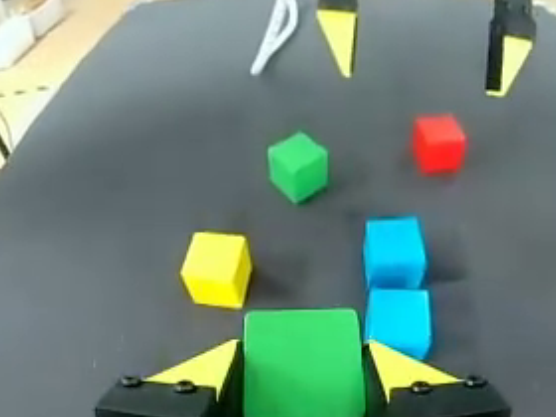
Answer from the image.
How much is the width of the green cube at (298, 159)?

roughly 3.9 cm

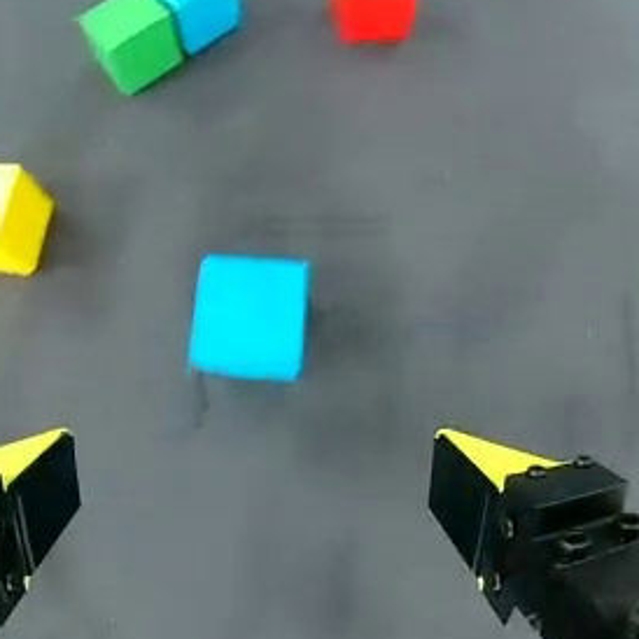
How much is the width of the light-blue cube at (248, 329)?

roughly 3.0 cm

